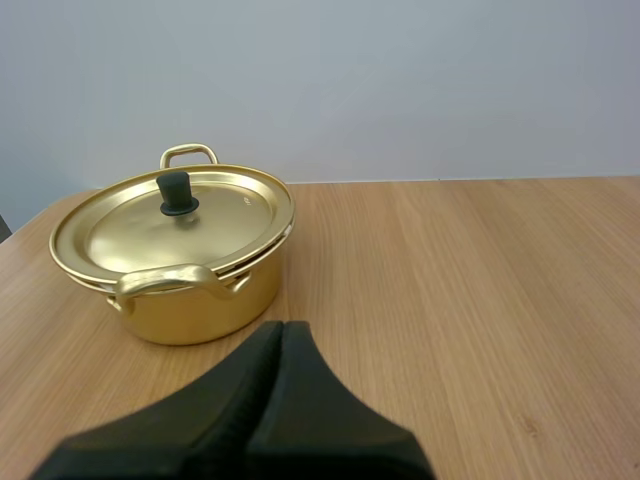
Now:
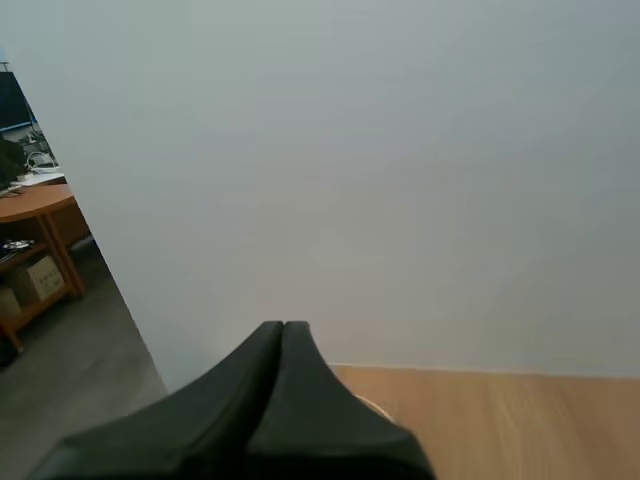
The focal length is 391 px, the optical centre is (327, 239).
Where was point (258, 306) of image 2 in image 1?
[119, 103]
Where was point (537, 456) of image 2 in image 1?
[438, 232]
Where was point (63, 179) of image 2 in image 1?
out of view
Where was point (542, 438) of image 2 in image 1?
[444, 219]
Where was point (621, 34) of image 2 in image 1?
out of view
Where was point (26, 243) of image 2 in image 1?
out of view
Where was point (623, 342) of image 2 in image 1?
[525, 133]
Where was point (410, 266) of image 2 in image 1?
[303, 30]
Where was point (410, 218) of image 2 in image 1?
out of view
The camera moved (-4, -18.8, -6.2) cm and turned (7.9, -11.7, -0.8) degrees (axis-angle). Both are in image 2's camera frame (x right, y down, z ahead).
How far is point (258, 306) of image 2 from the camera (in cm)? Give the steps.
Same point in image 1: (119, 103)
Lens distortion: small
With the camera's turn undone = (119, 103) rotated by (-7.9, 11.7, 0.8) degrees = (219, 167)
Shift in y = 167 - 306 = -139 px
Pixels from centre = 167 - 239 = -72 px
Depth = (focal length × move down - pixels from centre × move ahead) / shift = (391 × (-18.8) - (-72) × (-6.2)) / (-139) = (-7350.8 - 446.4) / (-139) = -7797.2 / (-139) = 56.1 cm
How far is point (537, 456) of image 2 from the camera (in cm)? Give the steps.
Same point in image 1: (438, 232)
Lens distortion: small
With the camera's turn undone = (438, 232) rotated by (-7.9, 11.7, 0.8) degrees = (532, 290)
Shift in y = 290 - 456 = -166 px
Pixels from centre = 290 - 239 = 51 px
Depth = (focal length × move down - pixels from centre × move ahead) / shift = (391 × (-18.8) - 51 × (-6.2)) / (-166) = (-7350.8 - (-316.2)) / (-166) = -7034.6 / (-166) = 42.4 cm
